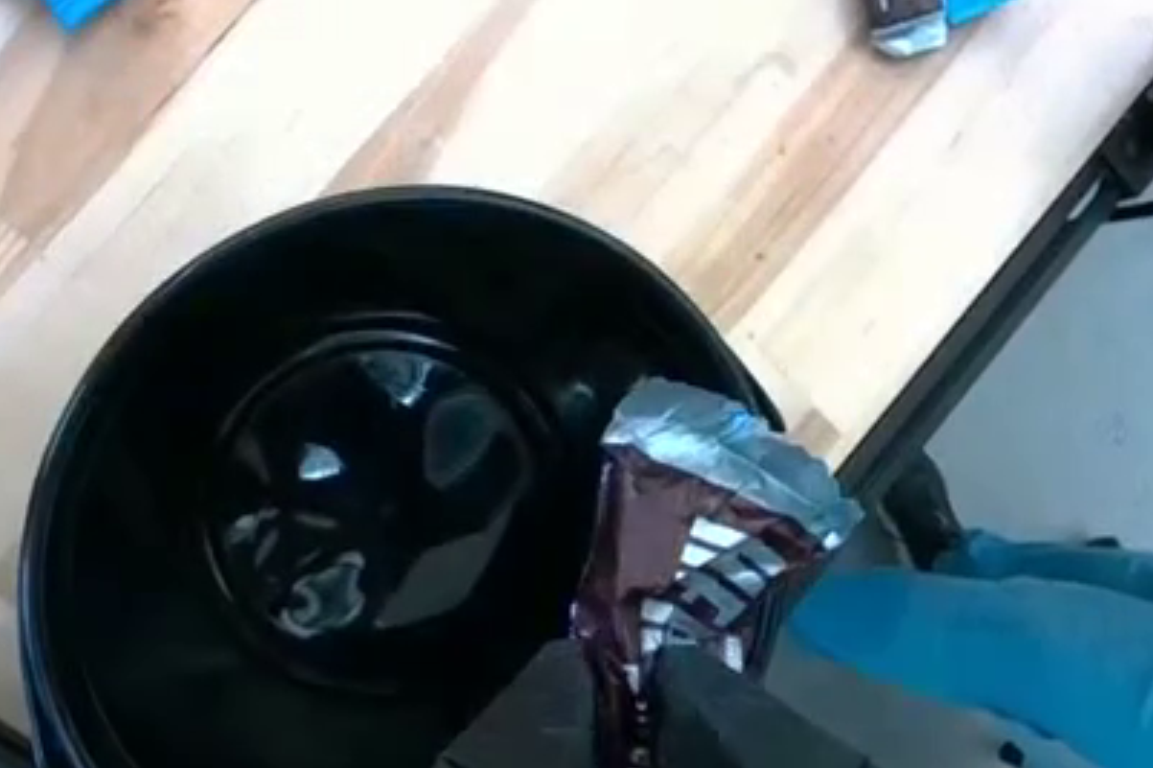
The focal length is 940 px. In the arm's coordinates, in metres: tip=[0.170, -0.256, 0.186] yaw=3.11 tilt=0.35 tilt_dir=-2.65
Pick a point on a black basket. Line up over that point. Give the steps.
Black basket: at (346, 542)
Where the gripper would land: (406, 493)
Gap right in the image ≈ -0.017 m
Gap up in the image ≈ -0.014 m
Image right, in the arm's axes = (cos(yaw), sin(yaw)) = (cos(3.11), sin(3.11)) = (-1.000, 0.032)
Image up, in the arm's axes = (-sin(yaw), cos(yaw)) = (-0.032, -1.000)
Move = gap right × image right + gap up × image up = -0.017 × (-1.000, 0.032) + (-0.014) × (-0.032, -1.000) = (0.017, 0.013) m
New position = tip + move = (0.170, -0.256) + (0.017, 0.013) = (0.187, -0.243) m
Distance to move = √(0.017² + 0.013²) = 0.021 m
Lined up to begin with (within 0.02 m)? 0.021 ≥ 0.02, so no
